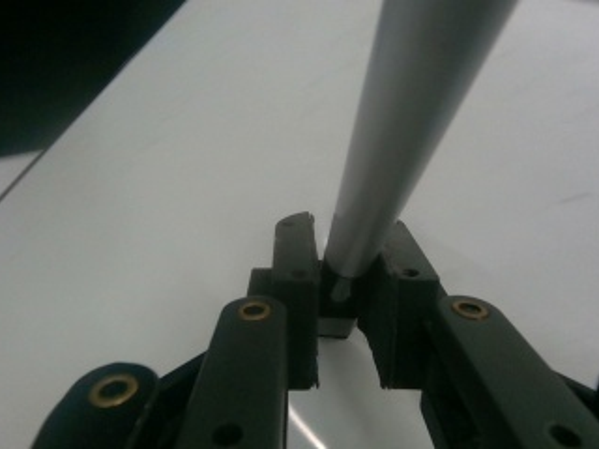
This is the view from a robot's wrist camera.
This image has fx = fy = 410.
Q: the camera and pixel <586, 19> more than 0.064 m apart?
A: yes
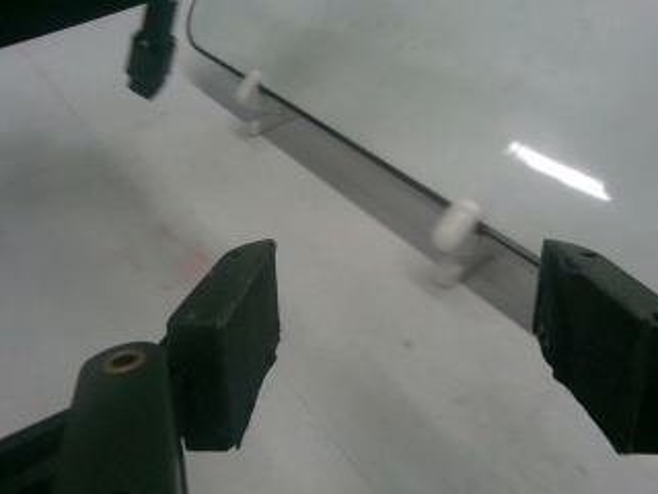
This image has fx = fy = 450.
Q: the camera and pixel <323, 381> more than 0.4 m apart?
A: no
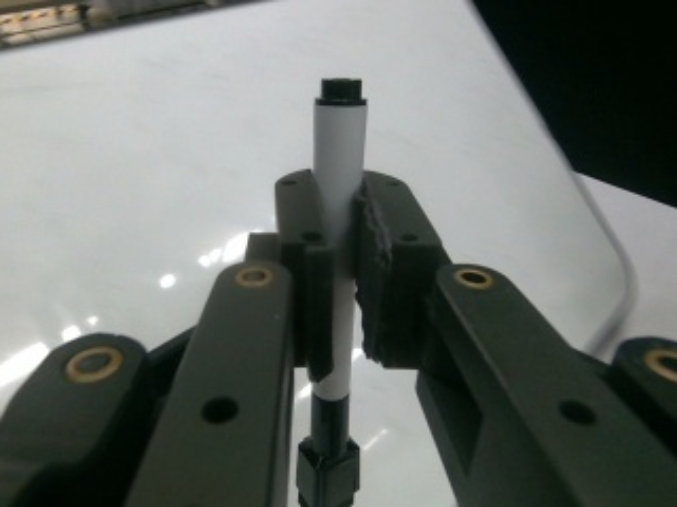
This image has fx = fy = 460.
Q: the camera and the whiteboard at <70, 191> more than 0.3 m apart?
A: no
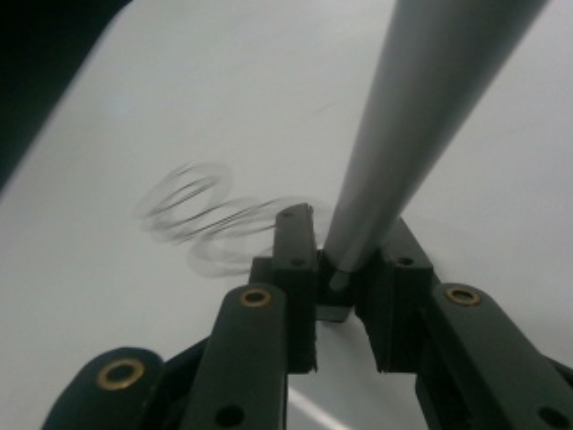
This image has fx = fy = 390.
Q: the camera and the grey marker pen at <405, 135> more than 0.03 m apart?
A: yes
